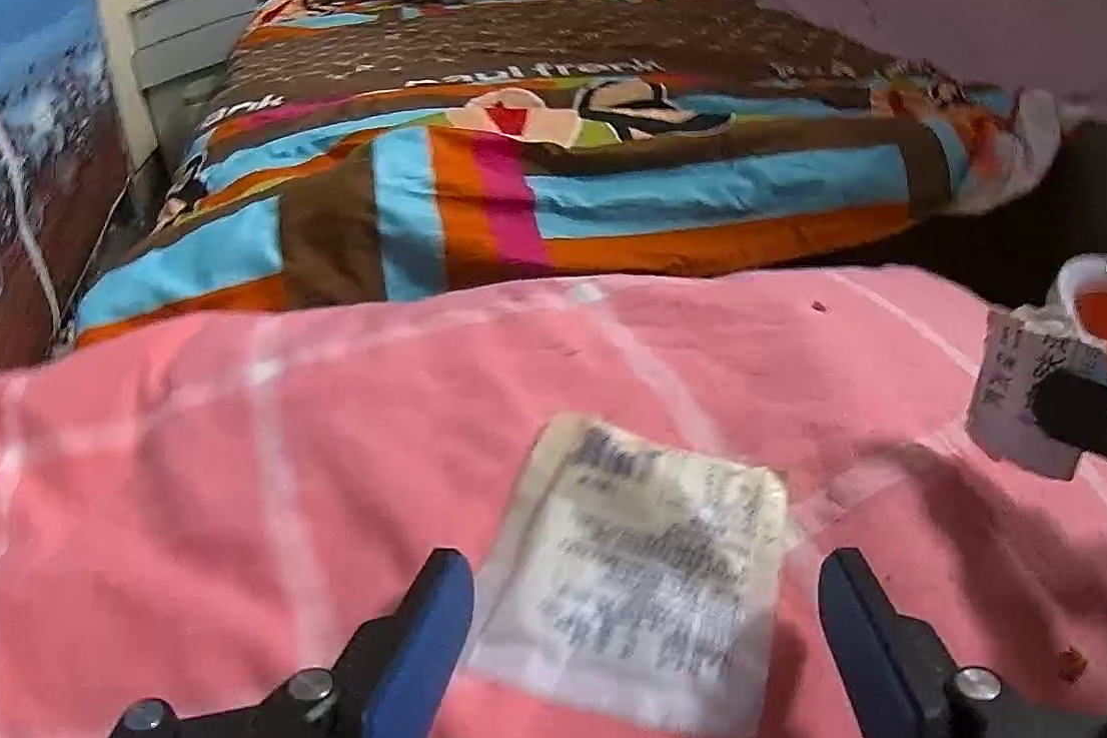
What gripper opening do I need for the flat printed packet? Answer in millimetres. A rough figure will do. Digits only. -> 62
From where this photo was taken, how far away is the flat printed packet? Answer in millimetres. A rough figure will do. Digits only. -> 123
